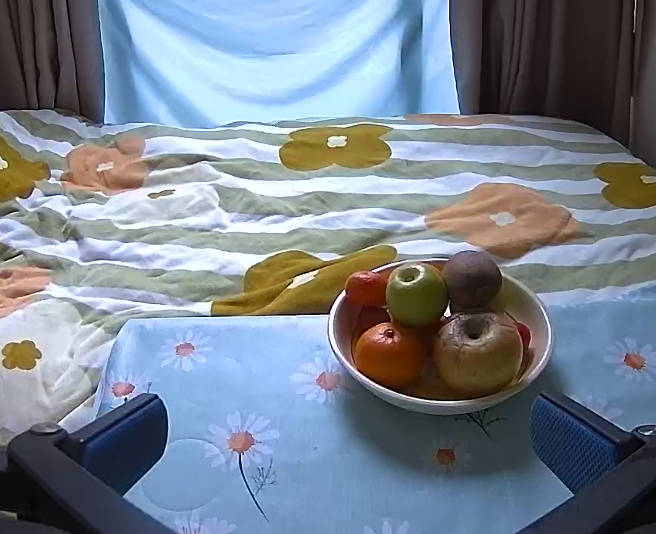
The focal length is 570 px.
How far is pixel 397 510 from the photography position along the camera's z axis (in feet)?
1.227

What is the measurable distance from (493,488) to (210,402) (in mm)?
245

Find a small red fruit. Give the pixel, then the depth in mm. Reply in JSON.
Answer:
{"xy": [365, 287], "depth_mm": 510}

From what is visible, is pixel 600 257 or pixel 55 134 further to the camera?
pixel 55 134

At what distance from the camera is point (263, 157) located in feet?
4.244

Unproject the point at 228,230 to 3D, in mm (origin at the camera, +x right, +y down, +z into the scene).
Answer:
(-193, -69, 1081)

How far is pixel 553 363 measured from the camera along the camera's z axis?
48.0cm

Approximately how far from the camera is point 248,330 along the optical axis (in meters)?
0.549

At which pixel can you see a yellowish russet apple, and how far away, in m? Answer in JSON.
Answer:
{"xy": [476, 351], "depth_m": 0.417}

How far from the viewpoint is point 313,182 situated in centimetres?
119.9

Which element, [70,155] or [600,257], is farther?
[70,155]

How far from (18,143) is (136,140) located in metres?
0.344

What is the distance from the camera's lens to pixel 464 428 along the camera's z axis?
1.415 ft

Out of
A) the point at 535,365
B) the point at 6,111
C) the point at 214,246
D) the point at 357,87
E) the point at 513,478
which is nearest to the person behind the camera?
the point at 513,478

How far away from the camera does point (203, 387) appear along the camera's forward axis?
1.599ft

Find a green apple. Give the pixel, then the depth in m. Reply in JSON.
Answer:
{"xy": [416, 294], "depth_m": 0.458}

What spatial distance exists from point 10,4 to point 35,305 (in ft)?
3.557

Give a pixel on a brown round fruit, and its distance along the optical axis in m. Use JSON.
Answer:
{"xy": [473, 279], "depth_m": 0.453}

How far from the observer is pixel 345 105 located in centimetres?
174.4

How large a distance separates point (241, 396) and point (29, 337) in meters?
0.519

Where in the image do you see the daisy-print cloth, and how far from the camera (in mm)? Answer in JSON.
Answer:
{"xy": [282, 427], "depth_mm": 446}

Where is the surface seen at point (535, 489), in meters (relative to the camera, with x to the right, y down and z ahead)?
(0.152, 0.164, 0.375)

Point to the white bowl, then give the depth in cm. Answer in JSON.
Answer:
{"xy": [535, 351], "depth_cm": 47.0}
